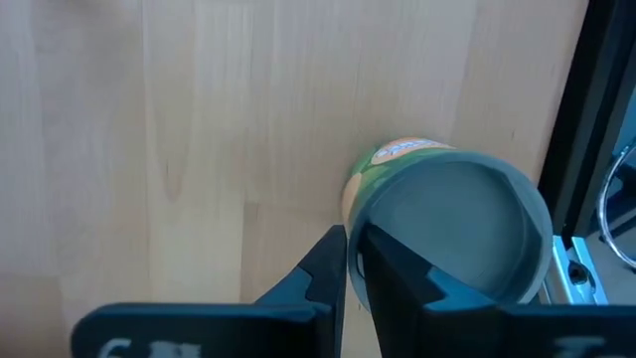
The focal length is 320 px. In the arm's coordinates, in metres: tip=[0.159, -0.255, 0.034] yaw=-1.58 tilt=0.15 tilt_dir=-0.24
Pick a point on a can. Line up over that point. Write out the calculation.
Can: pixel (444, 195)
Going straight down, the gripper lands at: (338, 200)
Offset right in the image: about 0.036 m
Offset up in the image: about 0.012 m
Image right, in the arm's axes = (cos(yaw), sin(yaw)) = (cos(-1.58), sin(-1.58)) = (-0.009, -1.000)
Image up, in the arm's axes = (-sin(yaw), cos(yaw)) = (1.000, -0.009)
Move = offset right * image right + offset up * image up = 0.036 * (-0.009, -1.000) + 0.012 * (1.000, -0.009) = (0.012, -0.036) m
Goal = tip + move = (0.159, -0.255) + (0.012, -0.036) = (0.171, -0.291) m
Length of the move = sqrt(0.012^2 + (-0.036)^2) = 0.038 m
Already lined up (within 0.02 m)? 0.038 >= 0.02, so no
